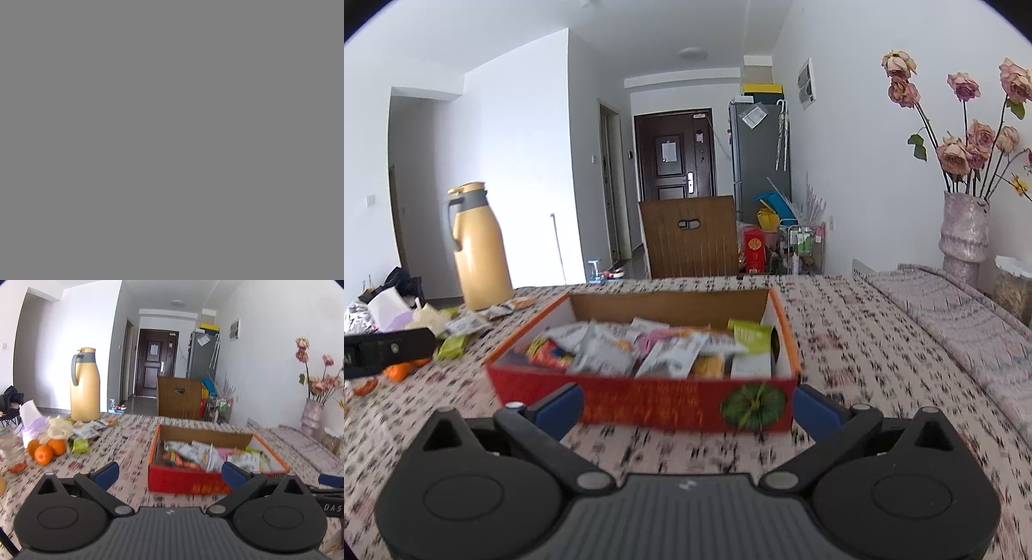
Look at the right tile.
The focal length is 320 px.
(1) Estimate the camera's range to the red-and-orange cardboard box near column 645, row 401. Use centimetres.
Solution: Close to 27.6 centimetres.
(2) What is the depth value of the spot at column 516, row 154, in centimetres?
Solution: 241.3 centimetres, roughly.
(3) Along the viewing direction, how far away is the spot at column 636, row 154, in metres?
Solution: Approximately 4.358 metres.
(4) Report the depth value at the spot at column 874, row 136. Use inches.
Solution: Depth: 42.0 inches.
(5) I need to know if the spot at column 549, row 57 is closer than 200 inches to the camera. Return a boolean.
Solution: True
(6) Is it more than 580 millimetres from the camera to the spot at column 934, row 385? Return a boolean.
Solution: False
